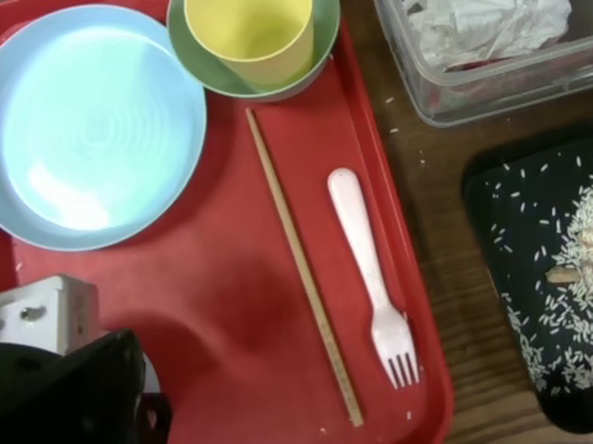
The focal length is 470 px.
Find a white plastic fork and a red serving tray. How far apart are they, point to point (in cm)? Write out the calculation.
White plastic fork: pixel (391, 329), depth ≈ 32.0 cm
Red serving tray: pixel (200, 286), depth ≈ 34.0 cm
Difference in the image plane ≈ 13.9 cm
Depth difference = 34.0 - 32.0 = 2.0 cm
Distance = √(difference in the image plane² + depth difference²) = √(13.9² + 2.0²) = 14.0 cm
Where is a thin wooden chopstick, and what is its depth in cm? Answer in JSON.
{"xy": [309, 286], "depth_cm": 33.4}
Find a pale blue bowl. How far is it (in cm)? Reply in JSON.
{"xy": [83, 133], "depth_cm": 35.8}
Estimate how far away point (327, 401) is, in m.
0.325
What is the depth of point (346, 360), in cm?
32.9
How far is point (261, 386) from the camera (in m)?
0.328
